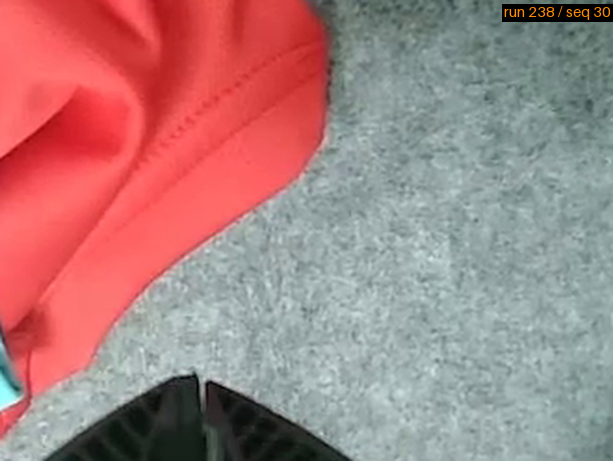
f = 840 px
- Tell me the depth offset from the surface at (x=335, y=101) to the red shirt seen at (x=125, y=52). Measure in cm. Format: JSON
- {"result_cm": -5.7}
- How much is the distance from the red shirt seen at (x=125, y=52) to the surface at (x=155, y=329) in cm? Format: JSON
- {"result_cm": 9.6}
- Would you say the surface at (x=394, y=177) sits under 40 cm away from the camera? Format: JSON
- {"result": true}
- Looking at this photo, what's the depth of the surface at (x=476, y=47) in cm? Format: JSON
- {"result_cm": 20.4}
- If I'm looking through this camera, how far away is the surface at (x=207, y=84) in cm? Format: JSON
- {"result_cm": 16.8}
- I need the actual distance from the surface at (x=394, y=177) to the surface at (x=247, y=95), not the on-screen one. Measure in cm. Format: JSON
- {"result_cm": 5.1}
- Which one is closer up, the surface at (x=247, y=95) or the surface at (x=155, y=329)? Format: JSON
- {"result": "surface at (x=247, y=95)"}
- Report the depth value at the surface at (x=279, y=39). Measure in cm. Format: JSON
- {"result_cm": 18.2}
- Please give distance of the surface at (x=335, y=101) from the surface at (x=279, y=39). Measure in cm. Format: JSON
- {"result_cm": 3.1}
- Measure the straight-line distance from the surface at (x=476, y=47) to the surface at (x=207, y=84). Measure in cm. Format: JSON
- {"result_cm": 7.1}
